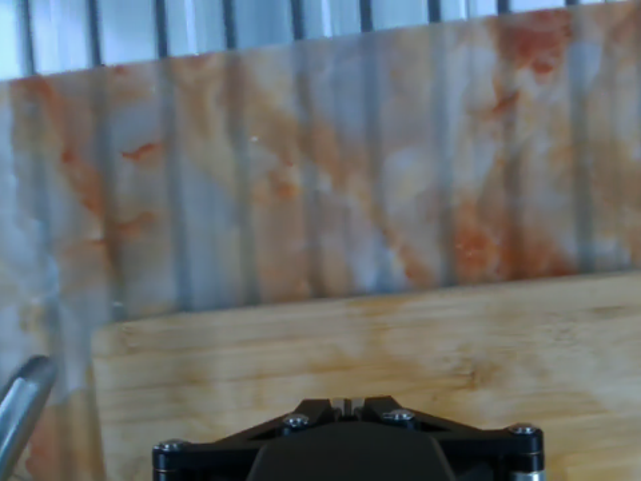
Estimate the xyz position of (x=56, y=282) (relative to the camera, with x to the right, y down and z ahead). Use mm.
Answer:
(-155, 25, 366)

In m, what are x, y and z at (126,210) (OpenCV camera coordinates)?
(-0.113, -0.018, 0.361)

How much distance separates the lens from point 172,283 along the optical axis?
1.187 ft

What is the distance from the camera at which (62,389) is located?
370mm

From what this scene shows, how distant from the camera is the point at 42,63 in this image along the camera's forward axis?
361mm

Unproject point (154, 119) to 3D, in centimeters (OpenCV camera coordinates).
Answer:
(-9.6, -7.0, 35.6)

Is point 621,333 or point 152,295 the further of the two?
point 152,295

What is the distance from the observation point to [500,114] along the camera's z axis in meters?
0.342

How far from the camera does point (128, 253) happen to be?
1.189ft

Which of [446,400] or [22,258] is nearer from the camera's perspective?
[446,400]

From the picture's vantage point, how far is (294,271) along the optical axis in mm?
357

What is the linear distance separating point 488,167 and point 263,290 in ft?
0.490

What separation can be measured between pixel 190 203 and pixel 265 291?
68 millimetres

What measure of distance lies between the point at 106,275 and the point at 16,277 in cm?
5.3

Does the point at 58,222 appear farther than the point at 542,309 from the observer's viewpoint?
Yes

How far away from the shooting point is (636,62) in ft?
1.098

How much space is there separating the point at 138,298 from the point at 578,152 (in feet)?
0.888

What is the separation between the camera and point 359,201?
35.1 centimetres

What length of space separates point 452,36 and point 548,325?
17.2 cm

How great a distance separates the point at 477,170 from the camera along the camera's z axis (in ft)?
1.132

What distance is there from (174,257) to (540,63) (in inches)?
9.40
